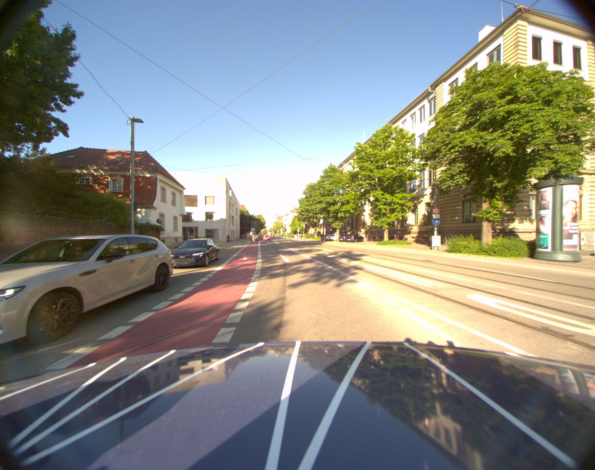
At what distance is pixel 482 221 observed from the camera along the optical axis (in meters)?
14.5

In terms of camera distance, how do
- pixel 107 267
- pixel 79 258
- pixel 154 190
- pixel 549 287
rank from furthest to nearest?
1. pixel 154 190
2. pixel 549 287
3. pixel 79 258
4. pixel 107 267

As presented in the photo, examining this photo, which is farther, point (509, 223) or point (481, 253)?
point (509, 223)

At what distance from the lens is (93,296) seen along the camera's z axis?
12.8 ft

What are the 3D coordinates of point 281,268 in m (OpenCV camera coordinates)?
(-0.82, 1.53, 10.15)

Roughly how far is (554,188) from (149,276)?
18689 mm

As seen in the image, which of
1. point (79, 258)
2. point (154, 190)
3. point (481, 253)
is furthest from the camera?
point (154, 190)

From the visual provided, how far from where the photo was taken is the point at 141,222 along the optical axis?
68.5ft

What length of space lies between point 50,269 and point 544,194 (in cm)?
1977

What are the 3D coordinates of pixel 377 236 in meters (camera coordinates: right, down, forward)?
(14.21, -0.07, 37.90)

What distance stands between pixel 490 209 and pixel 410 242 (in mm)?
12540

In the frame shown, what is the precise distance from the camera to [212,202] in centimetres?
4398

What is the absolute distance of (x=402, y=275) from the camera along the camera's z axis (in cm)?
821

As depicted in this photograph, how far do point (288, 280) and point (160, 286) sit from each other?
3.96 m

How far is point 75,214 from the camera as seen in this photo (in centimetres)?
1300

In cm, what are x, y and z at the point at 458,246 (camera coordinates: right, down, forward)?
(1187, 69, 1547)

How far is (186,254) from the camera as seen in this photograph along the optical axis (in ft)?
32.9

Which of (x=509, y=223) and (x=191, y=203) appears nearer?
(x=509, y=223)

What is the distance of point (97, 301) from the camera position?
4008 millimetres

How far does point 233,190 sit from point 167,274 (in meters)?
52.2

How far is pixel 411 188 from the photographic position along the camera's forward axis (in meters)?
29.8

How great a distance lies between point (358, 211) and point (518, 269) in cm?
2961

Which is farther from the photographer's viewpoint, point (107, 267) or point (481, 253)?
point (481, 253)
